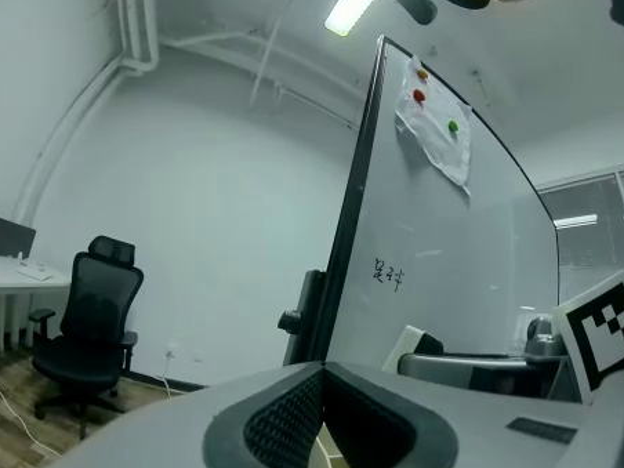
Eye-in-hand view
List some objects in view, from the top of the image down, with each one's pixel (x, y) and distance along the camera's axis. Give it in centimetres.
- white paper sheet: [439, 124]; 34.2 cm
- whiteboard: [471, 272]; 33.0 cm

